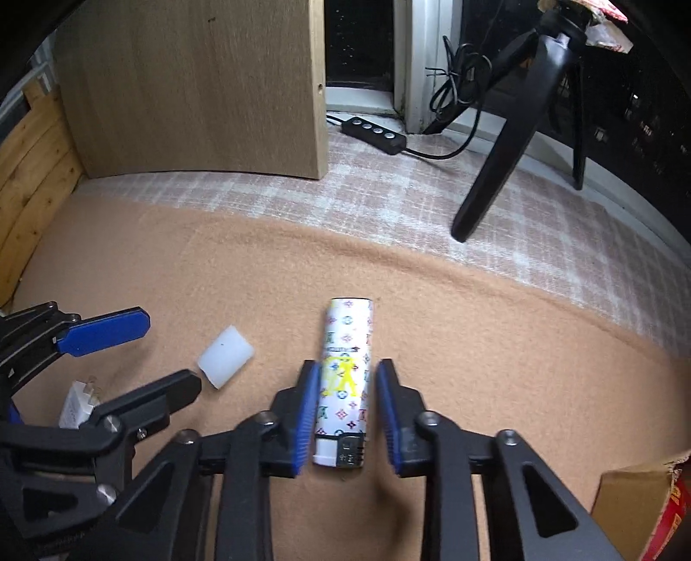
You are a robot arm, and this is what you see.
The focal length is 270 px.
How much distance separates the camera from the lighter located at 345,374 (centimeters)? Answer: around 11.6 cm
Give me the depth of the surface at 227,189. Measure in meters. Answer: around 0.204 m
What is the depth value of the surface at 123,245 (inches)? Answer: around 7.4 in
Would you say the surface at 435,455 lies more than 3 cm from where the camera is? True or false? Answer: true
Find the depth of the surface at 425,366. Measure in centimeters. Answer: around 12.6 cm
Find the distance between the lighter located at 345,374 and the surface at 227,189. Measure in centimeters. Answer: around 18.8 cm
